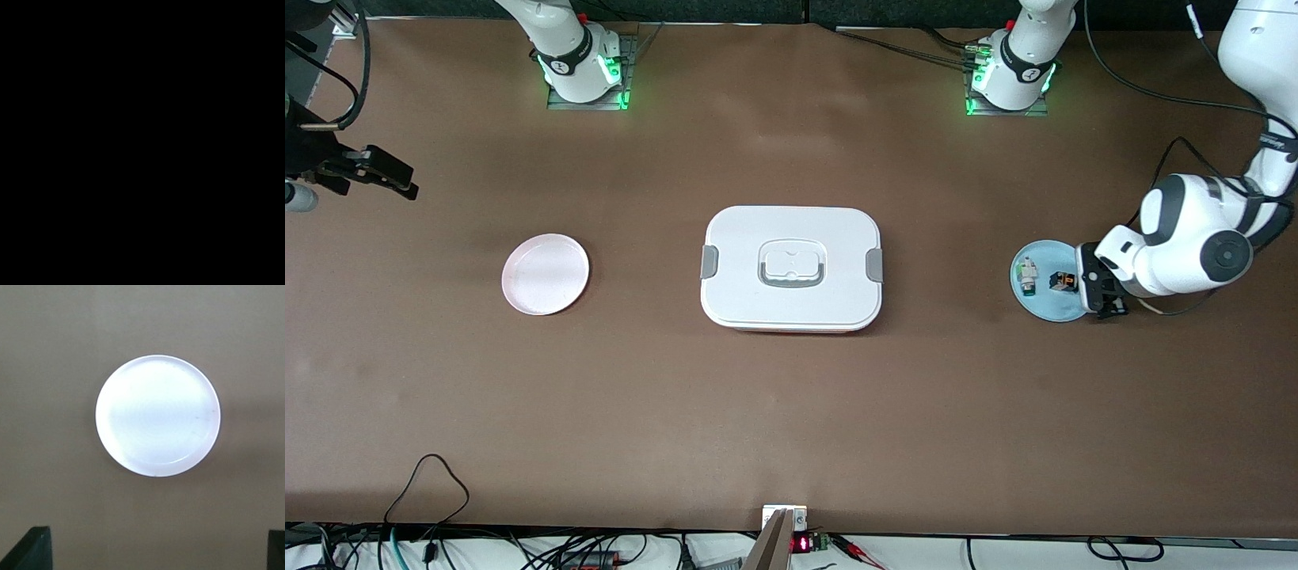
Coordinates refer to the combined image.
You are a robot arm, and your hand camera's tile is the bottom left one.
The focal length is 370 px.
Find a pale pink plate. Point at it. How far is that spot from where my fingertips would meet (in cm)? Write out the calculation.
Where the fingertips would meet: at (163, 538), depth: about 16.4 cm
Pale pink plate: at (157, 415), depth: about 56.4 cm
Ahead = object depth - fingertip depth = 56.4 - 16.4 = 40.0 cm
Right of the fingertips: about -3.4 cm
Down from the fingertips: about -4.1 cm
Total distance = sqrt(ahead^2 + right^2 + down^2) = sqrt(40.0^2 + (-3.4)^2 + (-4.1)^2) = 40.4 cm
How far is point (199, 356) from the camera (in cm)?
55.5
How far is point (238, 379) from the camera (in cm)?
56.2
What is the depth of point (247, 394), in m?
0.566
